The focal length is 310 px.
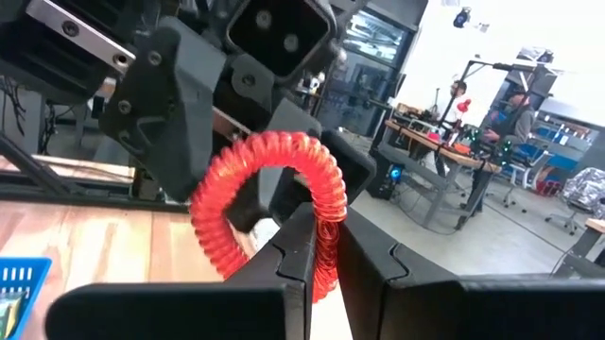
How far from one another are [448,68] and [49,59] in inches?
222.13

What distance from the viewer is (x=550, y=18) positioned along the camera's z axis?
4.500m

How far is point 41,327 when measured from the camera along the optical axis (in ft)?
1.159

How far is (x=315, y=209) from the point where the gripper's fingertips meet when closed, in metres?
0.016

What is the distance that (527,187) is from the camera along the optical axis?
5262mm

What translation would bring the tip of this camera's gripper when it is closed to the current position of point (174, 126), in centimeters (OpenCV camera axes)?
(-5.8, -3.5, 0.8)

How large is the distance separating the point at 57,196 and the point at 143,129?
0.574 metres

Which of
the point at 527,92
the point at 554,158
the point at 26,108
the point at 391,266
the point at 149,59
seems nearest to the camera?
the point at 391,266

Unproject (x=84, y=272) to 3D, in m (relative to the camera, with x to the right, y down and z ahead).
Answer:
(-0.311, 0.149, 0.442)

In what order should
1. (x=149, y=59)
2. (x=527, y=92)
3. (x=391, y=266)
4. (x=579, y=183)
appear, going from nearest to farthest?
(x=391, y=266) → (x=149, y=59) → (x=527, y=92) → (x=579, y=183)

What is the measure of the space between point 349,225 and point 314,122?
0.295 ft

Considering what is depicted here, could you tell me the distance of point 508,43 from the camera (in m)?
4.765

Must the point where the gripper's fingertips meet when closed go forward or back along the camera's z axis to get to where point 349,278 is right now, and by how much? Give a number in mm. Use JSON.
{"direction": "back", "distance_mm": 22}

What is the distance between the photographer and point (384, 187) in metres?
3.589

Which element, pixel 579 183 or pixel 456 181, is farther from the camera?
pixel 579 183

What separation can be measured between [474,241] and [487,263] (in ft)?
1.438

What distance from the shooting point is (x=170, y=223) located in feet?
2.007

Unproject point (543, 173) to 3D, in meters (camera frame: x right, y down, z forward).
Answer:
(4.152, 0.066, 5.227)

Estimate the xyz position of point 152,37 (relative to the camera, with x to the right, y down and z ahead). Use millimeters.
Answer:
(-58, -52, 121)

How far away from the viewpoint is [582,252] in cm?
235.1

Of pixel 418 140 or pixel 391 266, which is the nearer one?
pixel 391 266

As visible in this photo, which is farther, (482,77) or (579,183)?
(579,183)

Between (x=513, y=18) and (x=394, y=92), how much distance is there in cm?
210.3

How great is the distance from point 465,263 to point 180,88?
3.280 metres

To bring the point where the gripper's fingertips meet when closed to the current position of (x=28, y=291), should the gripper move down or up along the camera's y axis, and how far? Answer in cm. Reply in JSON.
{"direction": "down", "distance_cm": 12.9}

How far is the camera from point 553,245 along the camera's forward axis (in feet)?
13.156

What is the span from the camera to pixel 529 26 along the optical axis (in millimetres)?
4635
